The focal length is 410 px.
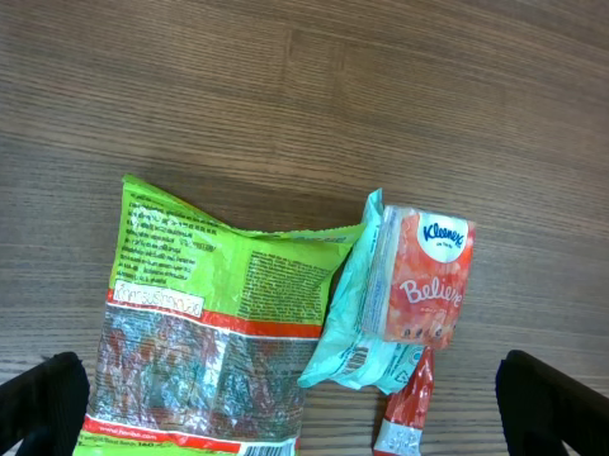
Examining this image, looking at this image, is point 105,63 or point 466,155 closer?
point 105,63

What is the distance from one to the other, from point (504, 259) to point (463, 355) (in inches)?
3.16

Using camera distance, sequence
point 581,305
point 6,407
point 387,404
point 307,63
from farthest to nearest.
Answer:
point 581,305 > point 387,404 > point 307,63 > point 6,407

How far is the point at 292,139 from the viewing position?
268 mm

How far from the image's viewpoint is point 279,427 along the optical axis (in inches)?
9.72

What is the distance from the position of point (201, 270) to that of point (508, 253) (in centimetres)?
23.5

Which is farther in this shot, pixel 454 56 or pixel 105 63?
pixel 454 56

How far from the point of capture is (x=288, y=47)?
0.26m

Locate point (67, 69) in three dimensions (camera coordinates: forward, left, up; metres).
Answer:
(0.228, 0.134, 0.090)

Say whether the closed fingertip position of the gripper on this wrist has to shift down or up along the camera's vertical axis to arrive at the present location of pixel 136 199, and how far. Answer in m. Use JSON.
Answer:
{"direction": "up", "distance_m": 0.049}

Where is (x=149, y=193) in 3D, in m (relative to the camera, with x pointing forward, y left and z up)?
(0.221, 0.084, 0.019)

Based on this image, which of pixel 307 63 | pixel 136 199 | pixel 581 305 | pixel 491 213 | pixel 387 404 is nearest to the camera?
pixel 136 199

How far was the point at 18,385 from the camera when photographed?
7.3 centimetres

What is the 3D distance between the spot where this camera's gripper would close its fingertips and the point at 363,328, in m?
0.15

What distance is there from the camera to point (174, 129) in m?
0.25

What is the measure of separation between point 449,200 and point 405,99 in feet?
0.26

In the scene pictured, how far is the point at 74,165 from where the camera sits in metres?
0.23

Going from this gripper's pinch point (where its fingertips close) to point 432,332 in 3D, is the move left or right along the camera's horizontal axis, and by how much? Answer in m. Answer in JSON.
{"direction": "right", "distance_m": 0.073}

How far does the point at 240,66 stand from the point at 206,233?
110 mm

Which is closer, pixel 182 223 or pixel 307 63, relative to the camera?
pixel 182 223

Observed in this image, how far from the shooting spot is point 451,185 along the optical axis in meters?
0.30

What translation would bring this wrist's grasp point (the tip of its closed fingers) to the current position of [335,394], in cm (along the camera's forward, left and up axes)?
(19.1, -2.5, -8.2)

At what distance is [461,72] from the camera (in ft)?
0.99

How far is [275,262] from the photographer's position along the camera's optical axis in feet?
0.78

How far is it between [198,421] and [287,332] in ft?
0.23

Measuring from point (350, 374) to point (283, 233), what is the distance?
0.10m

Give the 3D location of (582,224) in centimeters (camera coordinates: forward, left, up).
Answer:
(34.3, -23.0, 0.3)
